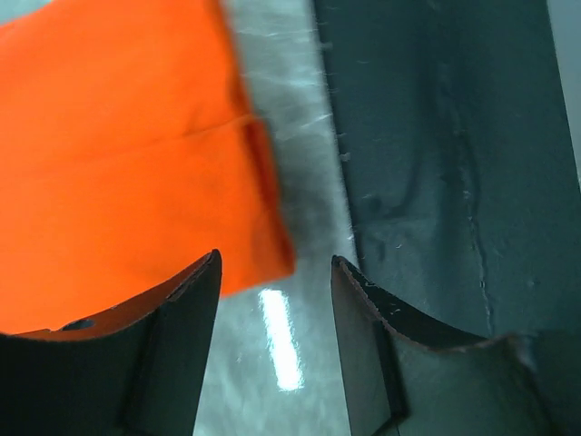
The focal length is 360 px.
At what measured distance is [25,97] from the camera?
22.2 centimetres

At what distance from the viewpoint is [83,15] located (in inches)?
8.48

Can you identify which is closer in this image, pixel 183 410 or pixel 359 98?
pixel 183 410

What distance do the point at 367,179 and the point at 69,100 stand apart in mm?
189

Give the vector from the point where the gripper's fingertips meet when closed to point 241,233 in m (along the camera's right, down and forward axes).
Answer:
(-0.023, -0.010, 0.061)

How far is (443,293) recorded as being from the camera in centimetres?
19.9

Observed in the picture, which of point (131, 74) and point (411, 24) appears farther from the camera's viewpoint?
point (131, 74)

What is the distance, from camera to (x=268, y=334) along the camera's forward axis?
217mm

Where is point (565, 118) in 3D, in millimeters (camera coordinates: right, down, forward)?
(145, -53, 184)

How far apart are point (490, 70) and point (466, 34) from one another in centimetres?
2.4

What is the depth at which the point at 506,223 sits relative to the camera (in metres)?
0.191

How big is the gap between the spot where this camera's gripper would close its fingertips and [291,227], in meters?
0.064

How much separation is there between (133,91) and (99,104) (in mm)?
24

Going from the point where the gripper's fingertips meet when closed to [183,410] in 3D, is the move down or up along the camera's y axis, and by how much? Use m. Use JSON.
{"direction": "down", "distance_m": 0.037}

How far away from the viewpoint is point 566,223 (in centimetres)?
18.6

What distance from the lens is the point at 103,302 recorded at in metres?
0.226

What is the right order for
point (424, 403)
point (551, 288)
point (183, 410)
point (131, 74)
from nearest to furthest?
point (424, 403) → point (183, 410) → point (551, 288) → point (131, 74)

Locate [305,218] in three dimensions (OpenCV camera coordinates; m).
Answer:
(0.010, -0.001, 0.210)

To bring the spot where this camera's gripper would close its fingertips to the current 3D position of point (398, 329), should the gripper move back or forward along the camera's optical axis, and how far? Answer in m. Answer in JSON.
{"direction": "back", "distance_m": 0.073}

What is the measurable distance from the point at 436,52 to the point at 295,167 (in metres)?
0.099

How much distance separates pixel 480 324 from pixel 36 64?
30.9cm

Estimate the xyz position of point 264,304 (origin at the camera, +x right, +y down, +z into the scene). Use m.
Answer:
(-0.015, 0.051, 0.216)

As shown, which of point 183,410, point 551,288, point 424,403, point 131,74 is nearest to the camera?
point 424,403

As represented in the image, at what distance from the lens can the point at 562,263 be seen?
18.8 cm

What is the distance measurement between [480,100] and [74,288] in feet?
0.877

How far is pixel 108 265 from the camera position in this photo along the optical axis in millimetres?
223
